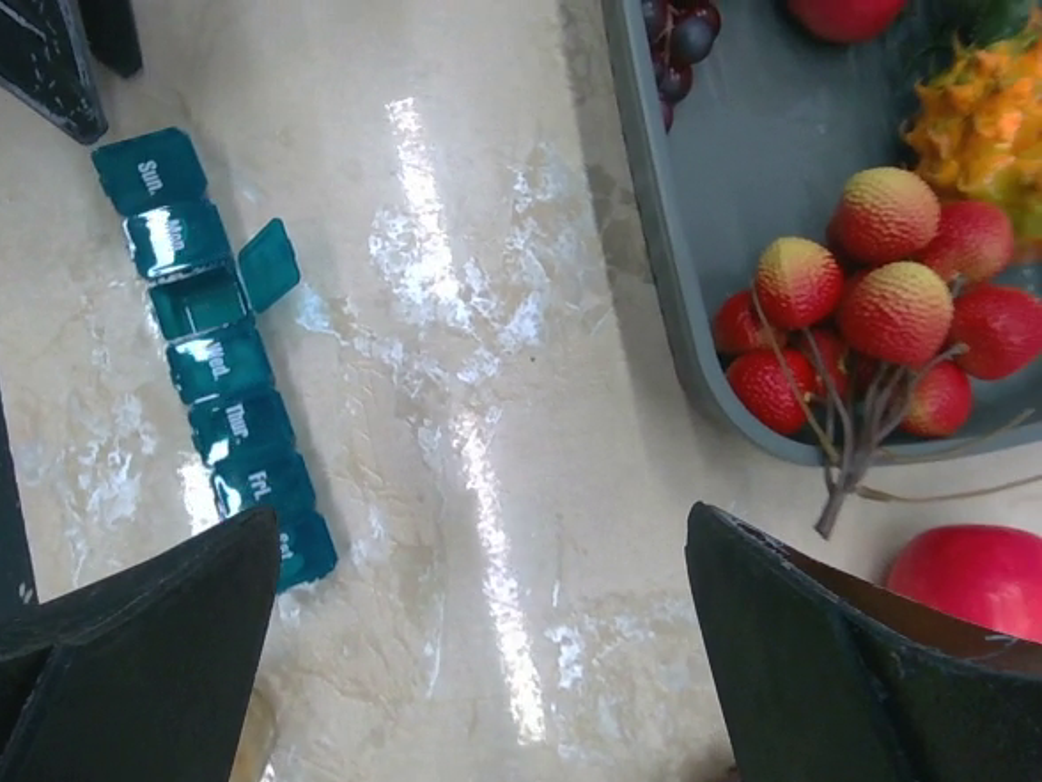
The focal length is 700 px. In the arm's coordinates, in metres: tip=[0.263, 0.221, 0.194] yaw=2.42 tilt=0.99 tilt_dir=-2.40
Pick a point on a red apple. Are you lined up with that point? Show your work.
Red apple: at (977, 575)
Going straight down, the gripper lands at: (422, 513)
Error right in the picture ~ 0.236 m
Error up in the picture ~ -0.026 m
Picture right, in the arm's axes = (cos(yaw), sin(yaw)) = (cos(2.42), sin(2.42)) = (-0.751, 0.661)
Picture up, in the arm's axes = (-sin(yaw), cos(yaw)) = (-0.661, -0.751)
Move = error right * picture right + error up * picture up = 0.236 * (-0.751, 0.661) + (-0.026) * (-0.661, -0.751) = (-0.160, 0.176) m
Target = tip + move = (0.263, 0.221) + (-0.160, 0.176) = (0.103, 0.397) m
Distance to move = sqrt((-0.160)**2 + 0.176**2) = 0.238 m
Lined up (within 0.02 m)? 0.238 >= 0.02, so no
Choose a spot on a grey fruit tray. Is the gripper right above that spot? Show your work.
Grey fruit tray: at (784, 114)
Going straight down, the gripper lands at: (422, 513)
Error right in the picture ~ 0.188 m
Error up in the picture ~ 0.210 m
Picture right, in the arm's axes = (cos(yaw), sin(yaw)) = (cos(2.42), sin(2.42)) = (-0.751, 0.661)
Picture up, in the arm's axes = (-sin(yaw), cos(yaw)) = (-0.661, -0.751)
Move = error right * picture right + error up * picture up = 0.188 * (-0.751, 0.661) + 0.210 * (-0.661, -0.751) = (-0.280, -0.033) m
Target = tip + move = (0.263, 0.221) + (-0.280, -0.033) = (-0.017, 0.188) m
Distance to move = sqrt((-0.280)**2 + (-0.033)**2) = 0.282 m
Lined up (within 0.02 m)? 0.282 >= 0.02, so no
